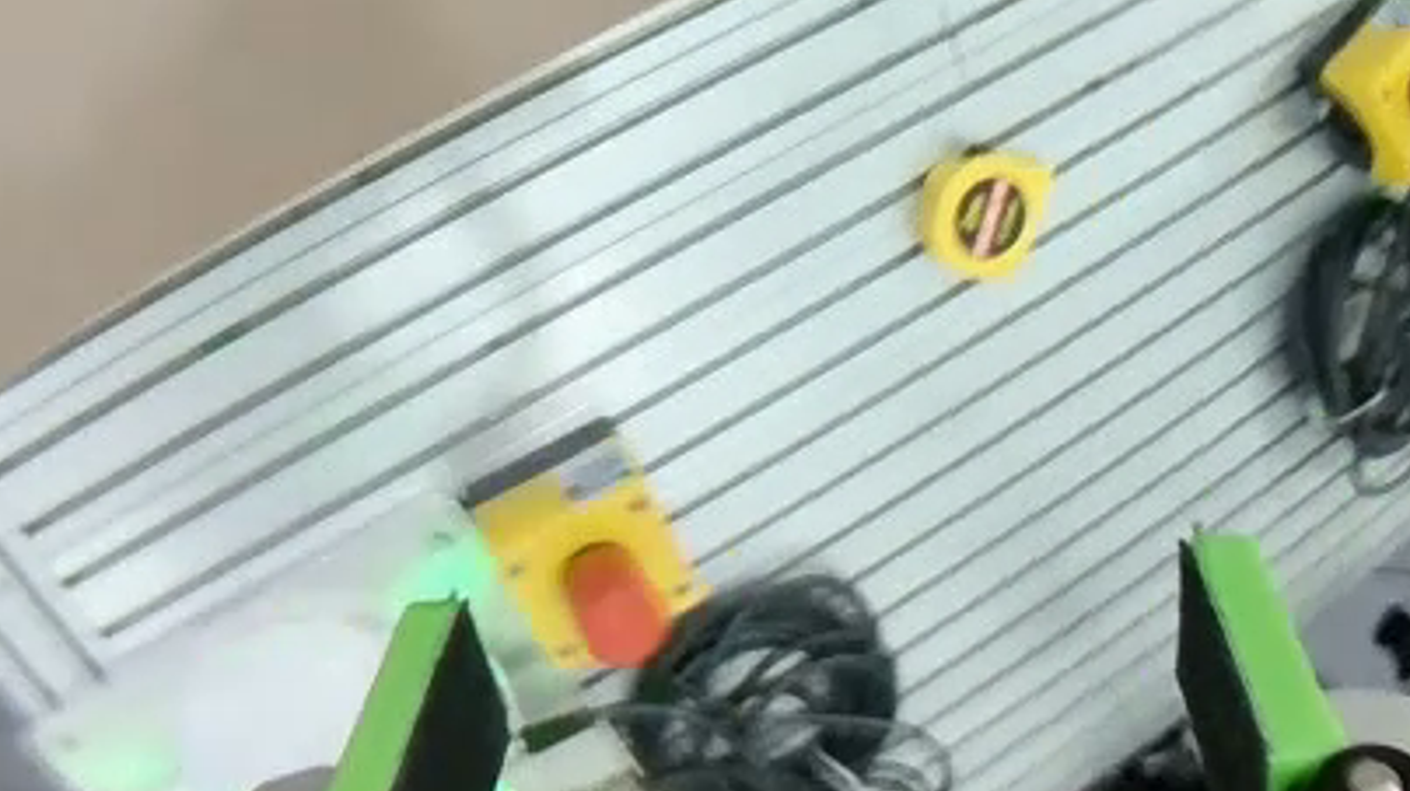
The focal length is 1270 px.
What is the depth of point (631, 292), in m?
0.547
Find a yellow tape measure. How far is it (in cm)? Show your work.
Position in the image: (977, 201)
Edges: (970, 273), (994, 153)
Size in pixels = √((994 − 970)² + (273 − 153)²) = 122 px
Real size ≈ 5.7 cm
Depth = focal length × real size / size in pixels = 1270 × 5.7 / 122 = 59.3 cm
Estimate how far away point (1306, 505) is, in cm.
77.1
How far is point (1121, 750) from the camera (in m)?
0.775
